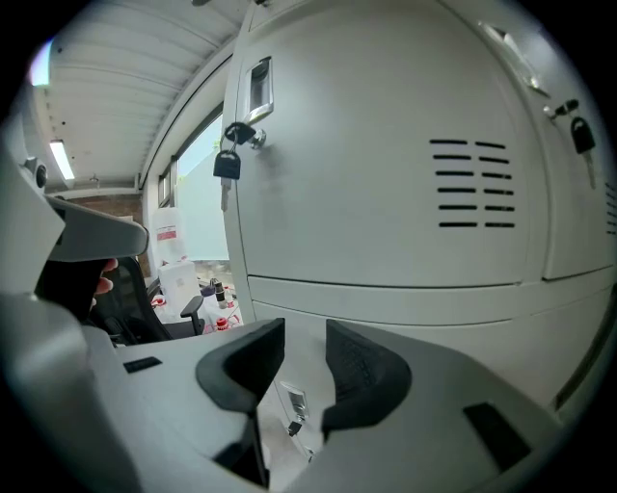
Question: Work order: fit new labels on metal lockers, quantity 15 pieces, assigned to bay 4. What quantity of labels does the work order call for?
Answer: 15 pieces

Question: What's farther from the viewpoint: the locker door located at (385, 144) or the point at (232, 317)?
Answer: the point at (232, 317)

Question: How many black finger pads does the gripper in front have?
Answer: The gripper has two black finger pads.

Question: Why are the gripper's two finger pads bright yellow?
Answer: They're black, not yellow.

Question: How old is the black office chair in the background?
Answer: The photo can't show its age.

